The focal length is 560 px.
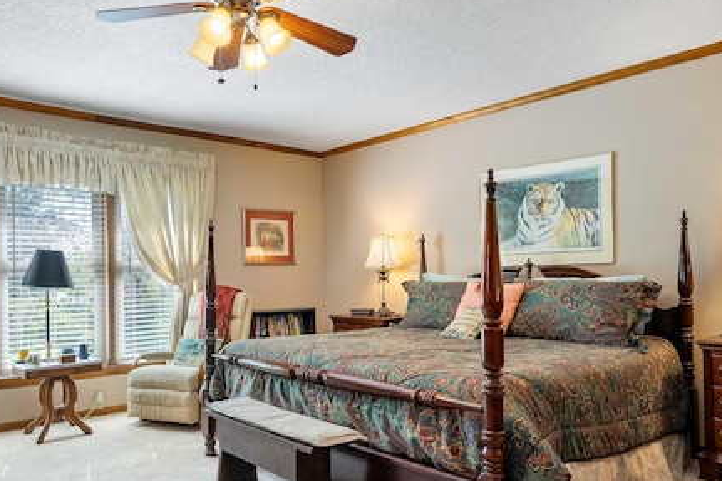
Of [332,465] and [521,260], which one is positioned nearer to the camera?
[332,465]

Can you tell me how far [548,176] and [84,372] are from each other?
12.8ft

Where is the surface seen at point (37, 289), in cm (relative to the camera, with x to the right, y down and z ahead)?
(-258, 38, 424)

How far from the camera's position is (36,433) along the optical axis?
3.96 meters

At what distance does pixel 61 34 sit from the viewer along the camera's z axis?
3.13m

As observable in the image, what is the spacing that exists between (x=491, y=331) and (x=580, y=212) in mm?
2546

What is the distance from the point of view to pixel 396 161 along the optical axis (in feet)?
18.7

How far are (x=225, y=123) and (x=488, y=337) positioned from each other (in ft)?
12.1

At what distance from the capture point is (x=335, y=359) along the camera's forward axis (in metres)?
2.83

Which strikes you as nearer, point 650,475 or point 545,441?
point 545,441

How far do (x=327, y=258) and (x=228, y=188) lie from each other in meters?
1.42

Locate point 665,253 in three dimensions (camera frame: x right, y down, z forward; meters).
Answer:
(2.00, 0.10, 3.99)

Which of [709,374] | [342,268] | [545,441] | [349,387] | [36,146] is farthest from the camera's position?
[342,268]

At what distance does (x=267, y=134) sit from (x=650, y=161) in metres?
3.28

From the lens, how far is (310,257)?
630cm

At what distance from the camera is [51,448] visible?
3615mm

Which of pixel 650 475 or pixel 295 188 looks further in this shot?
pixel 295 188

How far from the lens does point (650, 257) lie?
13.3 ft

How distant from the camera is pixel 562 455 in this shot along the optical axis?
2.43 metres

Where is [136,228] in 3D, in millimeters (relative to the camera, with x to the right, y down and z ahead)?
(-1977, -103, 4796)

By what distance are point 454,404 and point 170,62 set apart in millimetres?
2786

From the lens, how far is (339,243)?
6.24m

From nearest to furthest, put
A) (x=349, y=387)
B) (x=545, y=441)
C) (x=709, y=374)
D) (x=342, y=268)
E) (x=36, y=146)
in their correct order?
(x=545, y=441)
(x=349, y=387)
(x=709, y=374)
(x=36, y=146)
(x=342, y=268)
